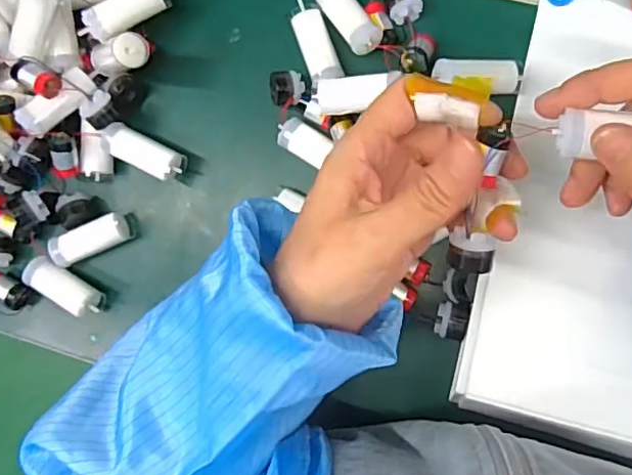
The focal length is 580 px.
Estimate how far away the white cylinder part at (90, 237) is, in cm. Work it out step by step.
Opposite edges: (49, 258), (129, 222)
Real span ≈ 5.7 cm
Apparent span = sqrt((129 - 49)^2 + (258 - 222)^2) = 88 px
Depth = focal length * real span / apparent span = 580 * 5.7 / 88 = 37.6 cm
